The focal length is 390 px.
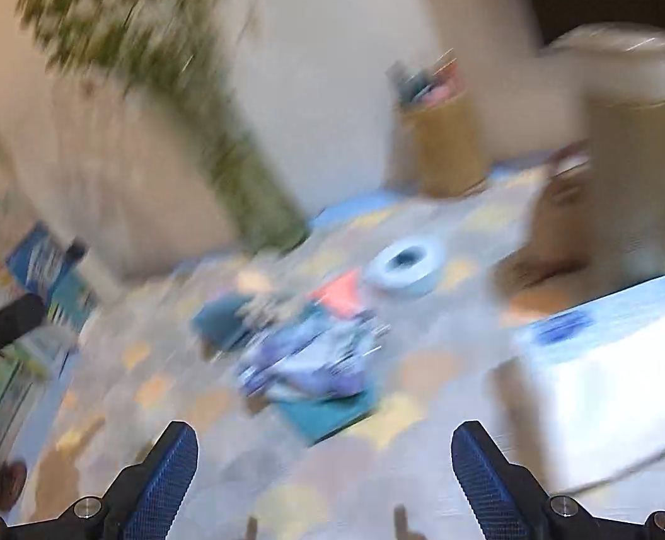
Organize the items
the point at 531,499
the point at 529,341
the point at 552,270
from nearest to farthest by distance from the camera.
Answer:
the point at 531,499 < the point at 529,341 < the point at 552,270

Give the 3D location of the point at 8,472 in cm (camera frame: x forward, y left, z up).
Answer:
(35.4, 47.0, -27.2)

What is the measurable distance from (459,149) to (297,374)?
11.62 inches

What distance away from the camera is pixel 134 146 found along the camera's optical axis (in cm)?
49.9

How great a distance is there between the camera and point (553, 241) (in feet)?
0.89

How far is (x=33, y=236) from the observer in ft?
1.69

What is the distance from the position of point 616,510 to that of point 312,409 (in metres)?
0.21

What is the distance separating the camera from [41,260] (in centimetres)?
52.8

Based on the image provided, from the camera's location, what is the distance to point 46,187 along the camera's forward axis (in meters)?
0.53

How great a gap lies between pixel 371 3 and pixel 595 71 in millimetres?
308

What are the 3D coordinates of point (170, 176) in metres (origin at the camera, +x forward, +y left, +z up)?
(0.531, 0.237, 0.145)

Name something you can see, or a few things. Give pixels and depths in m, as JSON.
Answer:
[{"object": "white box", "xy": [626, 375], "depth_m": 0.146}, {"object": "potted plant", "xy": [254, 205], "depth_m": 0.489}, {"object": "brown cylinder holder", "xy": [444, 142], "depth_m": 0.395}]

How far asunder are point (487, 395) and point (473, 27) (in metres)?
0.42

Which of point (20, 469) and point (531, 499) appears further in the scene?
point (20, 469)

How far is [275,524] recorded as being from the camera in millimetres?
212

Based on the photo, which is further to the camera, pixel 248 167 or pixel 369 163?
pixel 369 163

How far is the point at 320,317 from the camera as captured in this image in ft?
0.93

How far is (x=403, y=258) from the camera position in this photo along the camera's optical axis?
35.4cm
